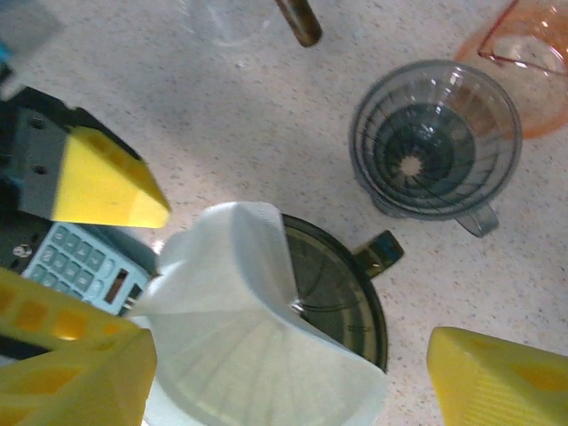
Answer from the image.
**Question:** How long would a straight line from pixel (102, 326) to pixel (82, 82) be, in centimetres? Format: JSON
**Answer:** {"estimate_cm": 34.2}

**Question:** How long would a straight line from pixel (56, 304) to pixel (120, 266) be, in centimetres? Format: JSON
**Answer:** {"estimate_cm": 21.9}

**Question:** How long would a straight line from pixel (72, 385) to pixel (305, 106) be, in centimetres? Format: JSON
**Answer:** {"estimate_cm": 29.9}

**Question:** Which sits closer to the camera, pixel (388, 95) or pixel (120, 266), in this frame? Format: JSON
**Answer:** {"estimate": "pixel (388, 95)"}

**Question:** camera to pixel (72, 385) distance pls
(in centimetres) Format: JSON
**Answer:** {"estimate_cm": 6.3}

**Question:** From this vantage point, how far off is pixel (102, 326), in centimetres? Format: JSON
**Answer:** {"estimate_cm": 12.3}

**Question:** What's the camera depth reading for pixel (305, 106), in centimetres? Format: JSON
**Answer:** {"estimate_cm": 32.4}

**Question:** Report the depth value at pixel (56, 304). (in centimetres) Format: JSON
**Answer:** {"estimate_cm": 11.5}

